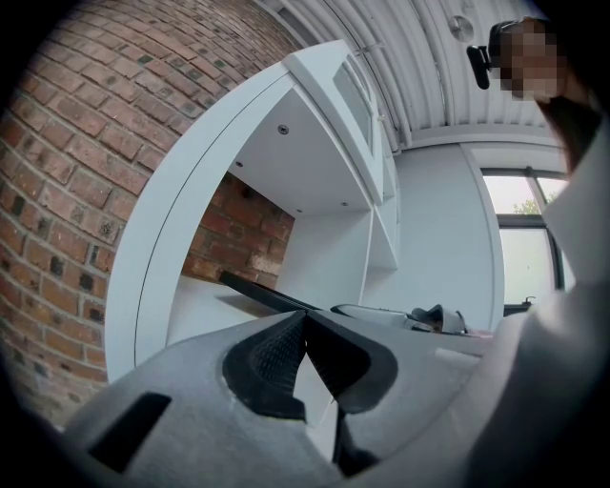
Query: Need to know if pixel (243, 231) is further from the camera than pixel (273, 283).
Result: No
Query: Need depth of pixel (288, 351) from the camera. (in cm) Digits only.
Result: 7.9
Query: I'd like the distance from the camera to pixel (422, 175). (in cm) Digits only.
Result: 110.3
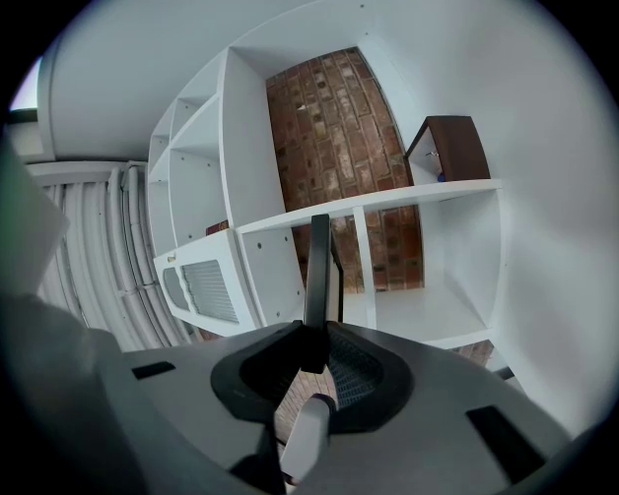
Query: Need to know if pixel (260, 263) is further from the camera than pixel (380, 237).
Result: No
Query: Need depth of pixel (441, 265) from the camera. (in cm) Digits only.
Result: 35.2
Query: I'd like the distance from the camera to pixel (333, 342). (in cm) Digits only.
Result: 9.2
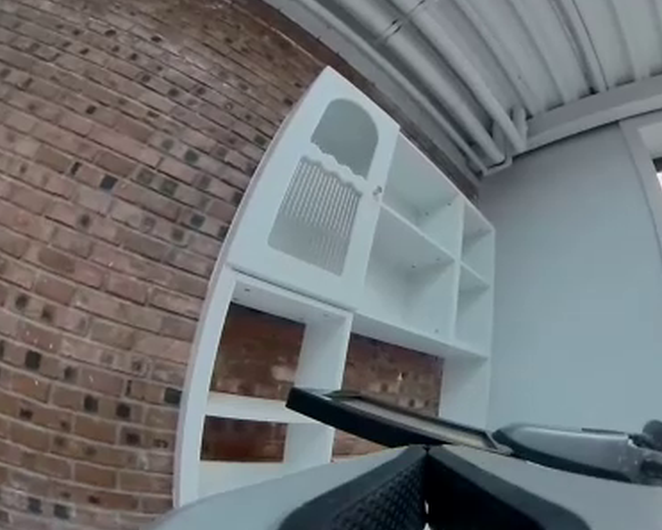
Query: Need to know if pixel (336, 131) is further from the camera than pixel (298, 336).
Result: No
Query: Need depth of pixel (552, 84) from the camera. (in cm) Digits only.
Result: 120.5
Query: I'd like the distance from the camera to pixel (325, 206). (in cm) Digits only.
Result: 66.0
